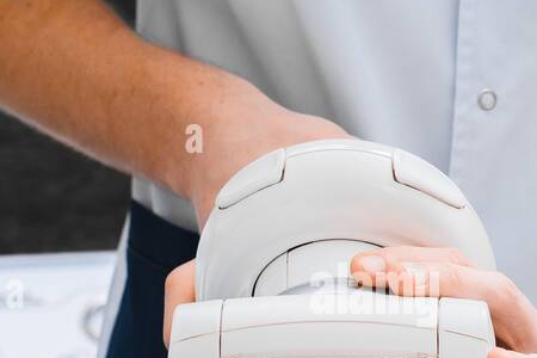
the white handpiece device depth (from camera): 90.1 centimeters
